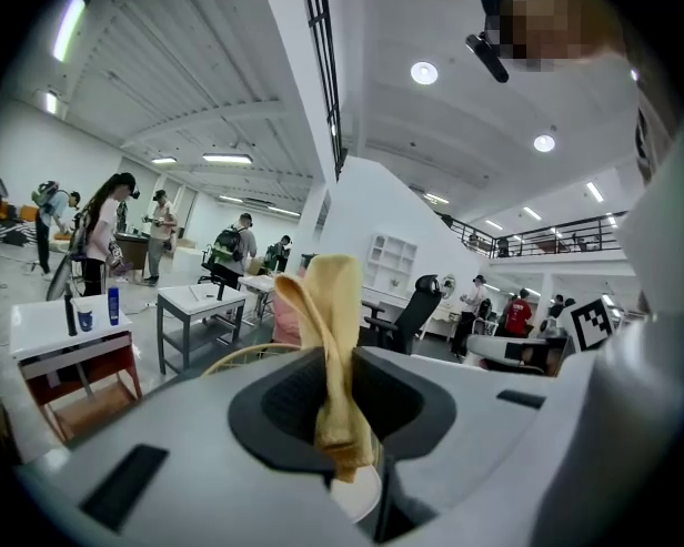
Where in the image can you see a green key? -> green key not visible
Along the viewing direction, how far away is the cloth, in cm? -> 11
